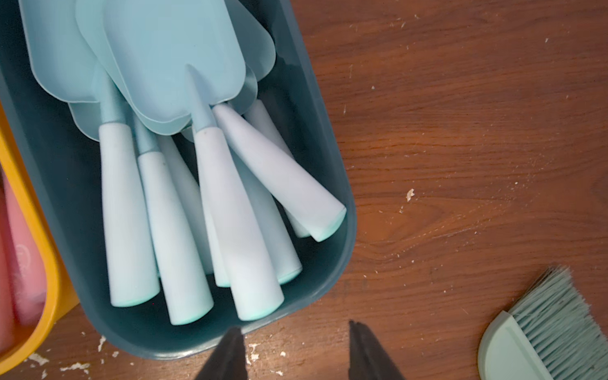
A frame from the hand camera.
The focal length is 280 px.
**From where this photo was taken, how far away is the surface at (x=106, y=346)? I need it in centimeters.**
20.9 centimeters

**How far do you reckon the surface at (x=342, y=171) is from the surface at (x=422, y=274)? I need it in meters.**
0.144 meters

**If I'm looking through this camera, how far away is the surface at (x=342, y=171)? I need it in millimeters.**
178 millimeters

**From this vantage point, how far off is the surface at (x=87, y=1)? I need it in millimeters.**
161 millimeters

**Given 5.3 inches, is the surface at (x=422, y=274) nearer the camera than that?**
no

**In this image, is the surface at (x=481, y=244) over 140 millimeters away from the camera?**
yes

